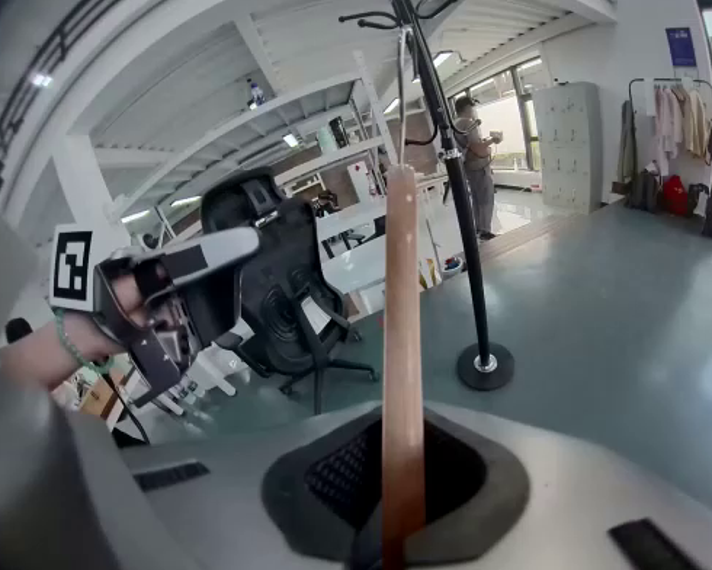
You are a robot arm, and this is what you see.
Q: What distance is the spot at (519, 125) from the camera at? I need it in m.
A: 3.122 m
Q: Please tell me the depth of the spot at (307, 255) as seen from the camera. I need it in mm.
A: 987 mm
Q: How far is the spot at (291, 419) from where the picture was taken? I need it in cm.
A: 110.3 cm
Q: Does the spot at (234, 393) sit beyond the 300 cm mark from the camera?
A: No
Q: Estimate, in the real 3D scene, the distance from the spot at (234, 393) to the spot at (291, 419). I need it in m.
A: 0.614 m
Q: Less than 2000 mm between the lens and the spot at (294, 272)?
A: Yes
